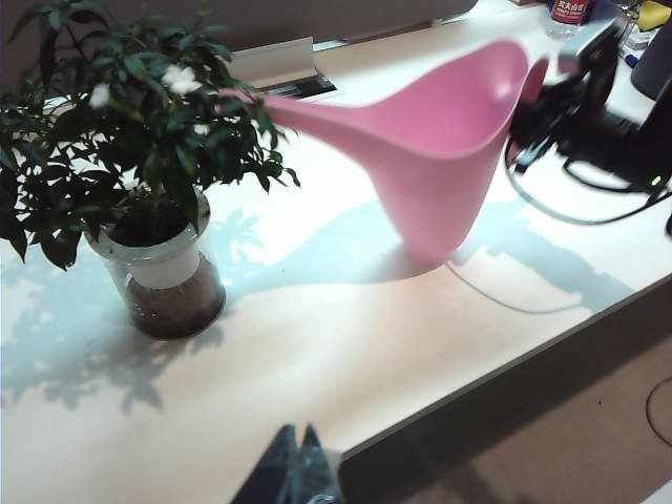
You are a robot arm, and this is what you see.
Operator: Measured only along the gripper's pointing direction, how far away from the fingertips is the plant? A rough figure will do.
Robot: Approximately 26 cm.
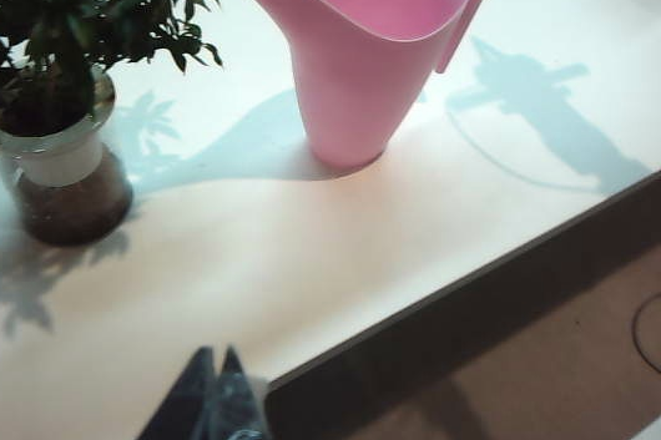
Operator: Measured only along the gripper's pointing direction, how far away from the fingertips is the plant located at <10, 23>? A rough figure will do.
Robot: Approximately 23 cm.
